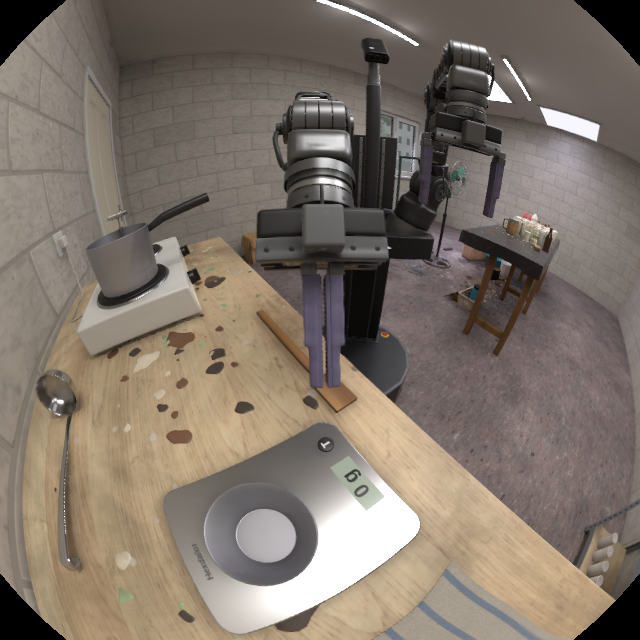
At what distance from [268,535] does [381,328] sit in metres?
1.35

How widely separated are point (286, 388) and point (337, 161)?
0.921 ft

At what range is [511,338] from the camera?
5.584ft

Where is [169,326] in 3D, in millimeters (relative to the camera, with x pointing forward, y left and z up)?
(437, 306, -13)

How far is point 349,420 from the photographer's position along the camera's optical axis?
28.7 centimetres

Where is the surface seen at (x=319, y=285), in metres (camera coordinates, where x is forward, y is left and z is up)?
(0.206, 0.000, 0.029)

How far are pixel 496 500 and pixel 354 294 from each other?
106.6cm

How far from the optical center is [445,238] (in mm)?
3888

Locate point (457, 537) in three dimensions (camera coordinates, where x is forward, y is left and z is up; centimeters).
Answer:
(15.4, -14.2, -22.5)

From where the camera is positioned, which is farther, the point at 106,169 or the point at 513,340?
the point at 513,340

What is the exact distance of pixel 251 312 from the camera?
474mm

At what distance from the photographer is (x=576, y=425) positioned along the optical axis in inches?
36.50

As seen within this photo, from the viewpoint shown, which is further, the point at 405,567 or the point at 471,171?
the point at 471,171

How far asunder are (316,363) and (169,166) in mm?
2905

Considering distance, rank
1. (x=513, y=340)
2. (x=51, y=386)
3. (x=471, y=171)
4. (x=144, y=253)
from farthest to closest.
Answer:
(x=471, y=171)
(x=513, y=340)
(x=144, y=253)
(x=51, y=386)

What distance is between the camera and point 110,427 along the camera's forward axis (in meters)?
0.24

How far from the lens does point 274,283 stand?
2409 millimetres

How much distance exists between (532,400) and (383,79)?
14.810ft

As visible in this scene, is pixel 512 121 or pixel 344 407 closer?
pixel 344 407

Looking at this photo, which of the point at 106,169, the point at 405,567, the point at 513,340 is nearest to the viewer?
the point at 405,567

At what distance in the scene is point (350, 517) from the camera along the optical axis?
177 millimetres

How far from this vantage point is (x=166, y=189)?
6.740ft

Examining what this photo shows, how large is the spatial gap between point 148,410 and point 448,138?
23.27 inches
